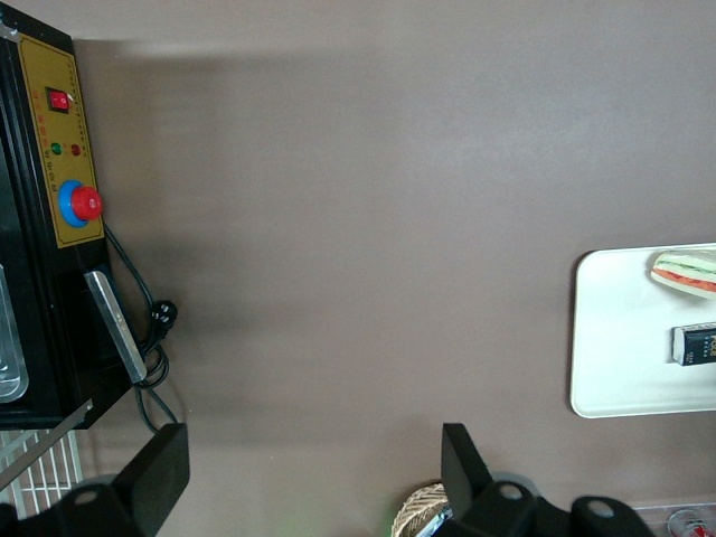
Which is farther away in this picture, pixel x=309, y=396 or pixel x=450, y=492? Tell me briefly.

That would be pixel x=309, y=396.

How far does pixel x=501, y=305 sit from pixel x=309, y=396? [cm] Tell me briefly.

The distance is about 31.2 cm.

How far into the scene is pixel x=501, y=305, counting from the camera? [cm] Tell me briefly.

The camera is 62.2 cm from pixel x=501, y=305.

25 cm: is pixel x=65, y=245 farther than that from the camera? (Y/N)

Y

